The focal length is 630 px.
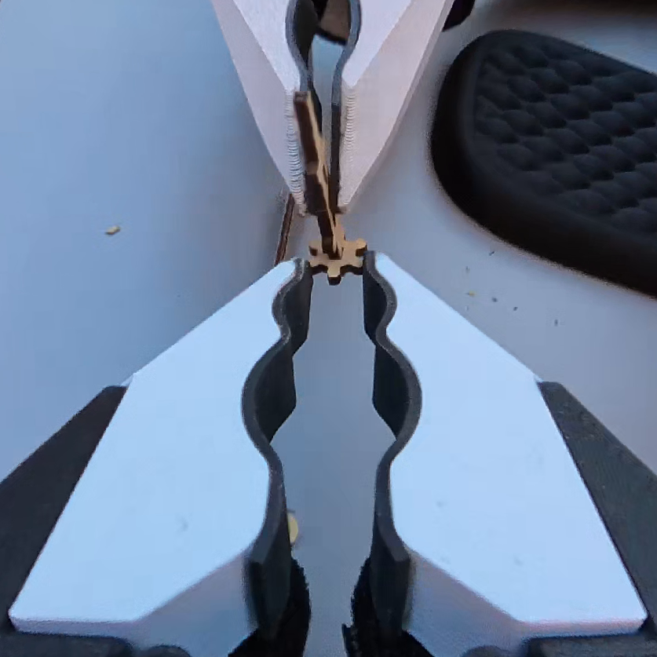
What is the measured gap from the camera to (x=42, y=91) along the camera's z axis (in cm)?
23.8

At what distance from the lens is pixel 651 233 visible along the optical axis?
249 millimetres

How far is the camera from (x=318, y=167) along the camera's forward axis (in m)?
0.13

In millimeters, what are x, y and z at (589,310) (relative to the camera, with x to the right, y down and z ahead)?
(104, -8, 248)

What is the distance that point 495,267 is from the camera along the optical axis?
247mm

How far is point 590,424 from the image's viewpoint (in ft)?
0.29

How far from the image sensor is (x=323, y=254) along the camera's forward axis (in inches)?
5.76

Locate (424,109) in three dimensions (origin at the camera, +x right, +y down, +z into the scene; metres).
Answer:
(0.044, -0.099, 0.282)

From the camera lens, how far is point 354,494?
191 mm

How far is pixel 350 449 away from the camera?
0.650 feet

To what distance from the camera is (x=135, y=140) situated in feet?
0.78
